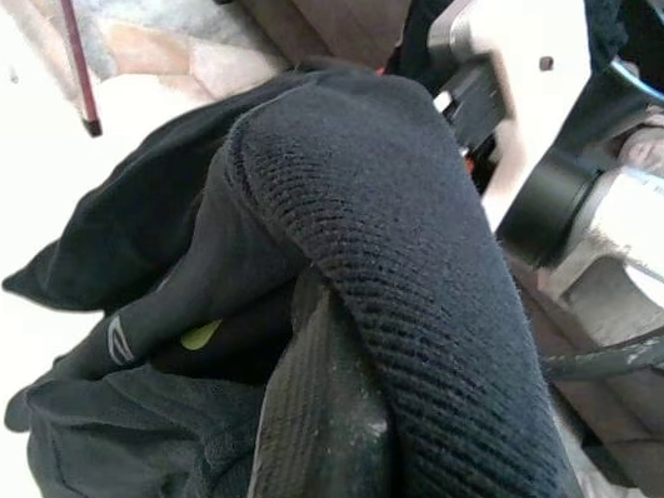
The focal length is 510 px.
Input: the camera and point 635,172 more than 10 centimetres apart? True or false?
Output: true
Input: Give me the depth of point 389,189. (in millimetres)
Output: roughly 65 millimetres
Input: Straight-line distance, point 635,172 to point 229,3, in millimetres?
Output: roughly 1271 millimetres
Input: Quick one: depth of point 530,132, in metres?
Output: roughly 0.165 metres
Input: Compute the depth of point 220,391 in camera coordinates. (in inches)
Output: roughly 4.2 inches
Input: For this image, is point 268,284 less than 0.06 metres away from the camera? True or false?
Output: false
